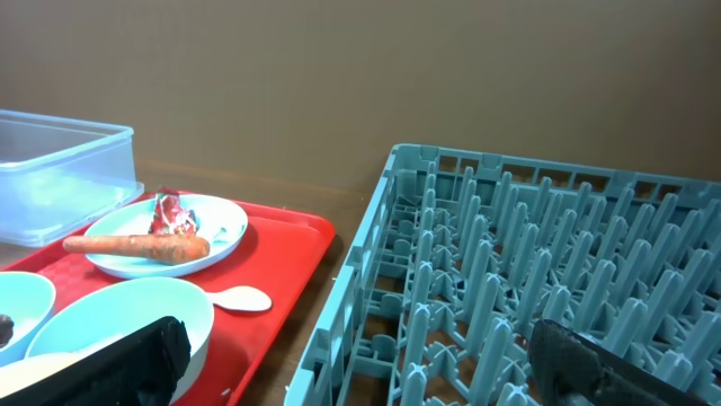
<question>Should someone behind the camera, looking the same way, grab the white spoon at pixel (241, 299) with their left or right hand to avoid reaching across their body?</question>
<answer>left</answer>
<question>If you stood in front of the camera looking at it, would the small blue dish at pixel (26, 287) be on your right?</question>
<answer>yes</answer>
